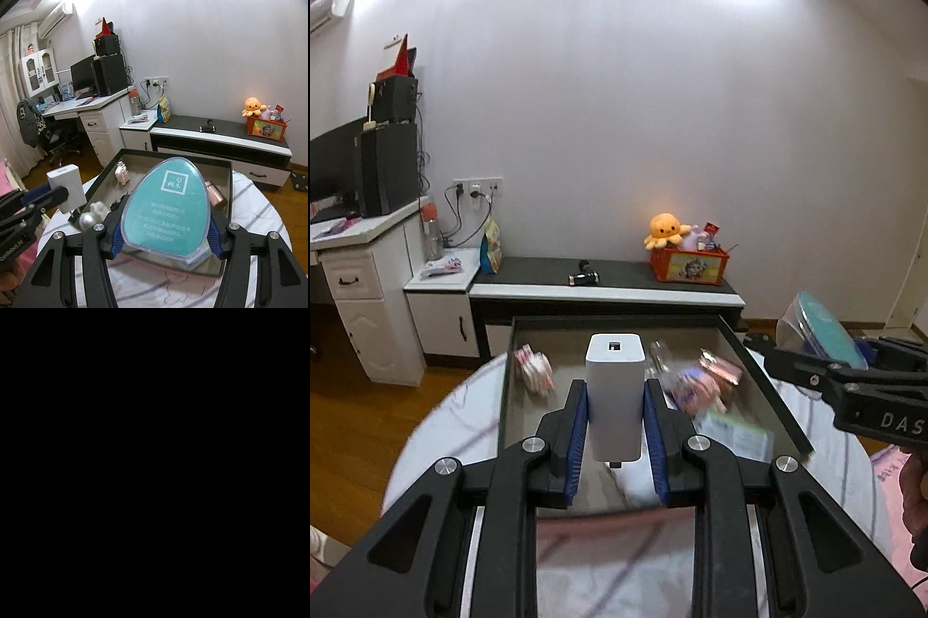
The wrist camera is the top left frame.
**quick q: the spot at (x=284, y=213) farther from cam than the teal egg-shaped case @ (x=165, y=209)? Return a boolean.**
true

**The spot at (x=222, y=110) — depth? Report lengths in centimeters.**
~117.2 cm

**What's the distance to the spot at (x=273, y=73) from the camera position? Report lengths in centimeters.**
~74.0 cm

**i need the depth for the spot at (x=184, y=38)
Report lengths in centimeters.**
~91.7 cm

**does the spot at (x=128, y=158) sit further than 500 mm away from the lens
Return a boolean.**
false

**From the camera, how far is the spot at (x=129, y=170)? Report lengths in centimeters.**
~39.1 cm

